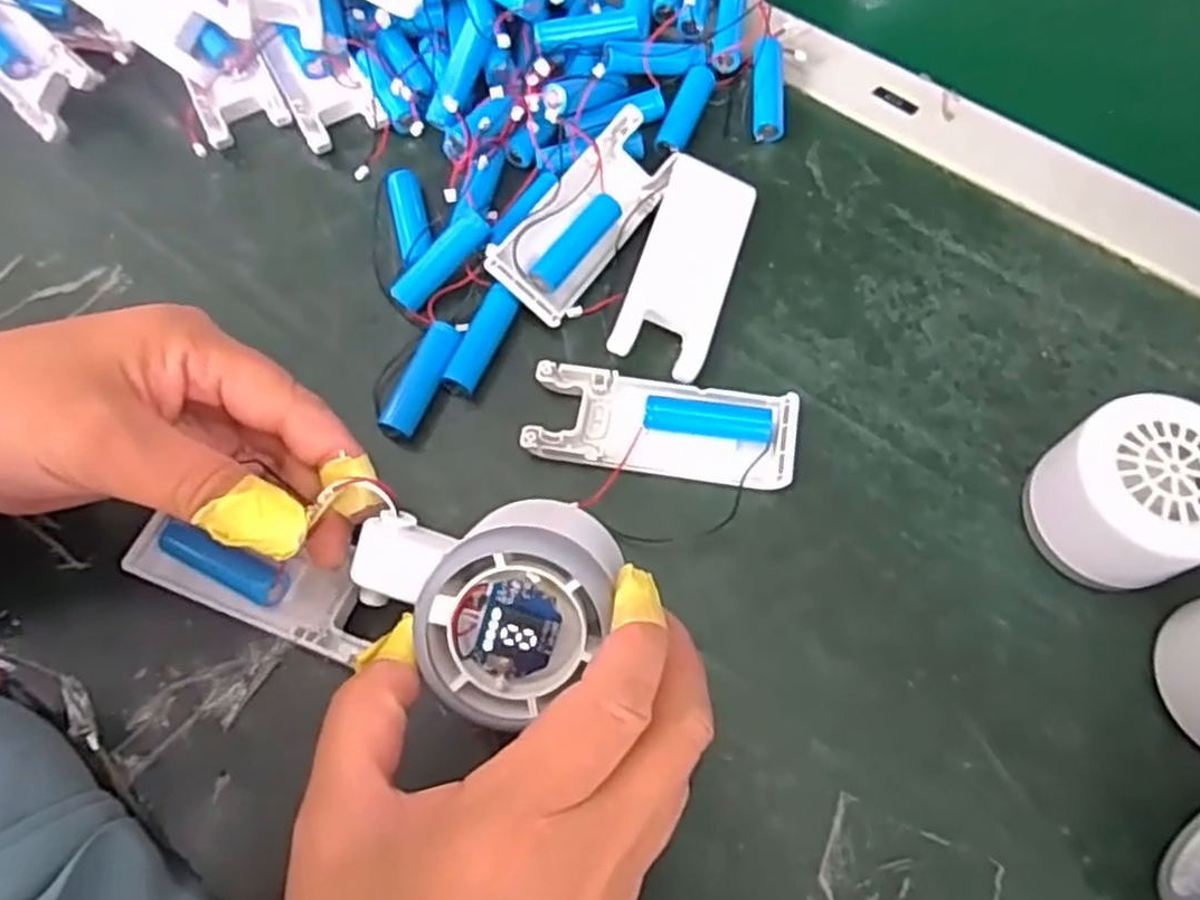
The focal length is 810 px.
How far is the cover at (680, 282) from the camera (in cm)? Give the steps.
Edges: (738, 179), (673, 379)
True size ≈ 9.1 cm
Size in pixels = √((738 - 673)² + (379 - 179)²) = 210 px
Depth = focal length · true size / size in pixels = 810 · 9.1 / 210 = 35.1 cm
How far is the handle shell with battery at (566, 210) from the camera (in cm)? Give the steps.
Edges: (640, 112), (486, 272)
True size ≈ 9.8 cm
Size in pixels = √((640 - 486)² + (272 - 112)²) = 222 px
Depth = focal length · true size / size in pixels = 810 · 9.8 / 222 = 35.8 cm
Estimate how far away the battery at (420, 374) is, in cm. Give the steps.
Edges: (448, 323), (390, 438)
True size ≈ 5.3 cm
Size in pixels = √((448 - 390)² + (438 - 323)²) = 129 px
Depth = focal length · true size / size in pixels = 810 · 5.3 / 129 = 33.3 cm
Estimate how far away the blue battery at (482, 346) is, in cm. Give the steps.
Edges: (508, 290), (454, 391)
True size ≈ 4.8 cm
Size in pixels = √((508 - 454)² + (391 - 290)²) = 115 px
Depth = focal length · true size / size in pixels = 810 · 4.8 / 115 = 33.8 cm
